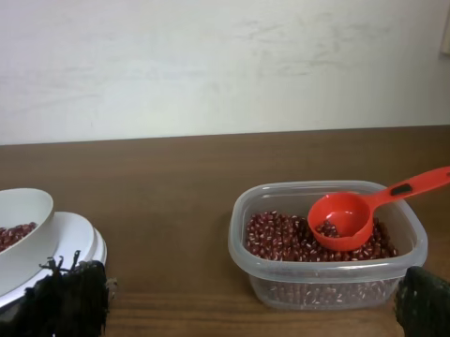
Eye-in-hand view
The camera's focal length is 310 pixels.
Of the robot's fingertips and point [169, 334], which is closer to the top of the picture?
the robot's fingertips

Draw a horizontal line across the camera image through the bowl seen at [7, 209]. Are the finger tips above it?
no

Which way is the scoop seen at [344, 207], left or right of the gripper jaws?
right

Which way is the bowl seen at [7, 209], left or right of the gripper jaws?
left

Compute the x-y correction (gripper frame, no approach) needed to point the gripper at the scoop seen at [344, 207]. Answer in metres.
0.086 right, 0.091 down

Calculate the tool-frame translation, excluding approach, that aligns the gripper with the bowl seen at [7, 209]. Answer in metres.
0.264 left, 0.099 down

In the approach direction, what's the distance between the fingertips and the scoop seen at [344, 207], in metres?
0.190

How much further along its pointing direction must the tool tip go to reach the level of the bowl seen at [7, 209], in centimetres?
19.6

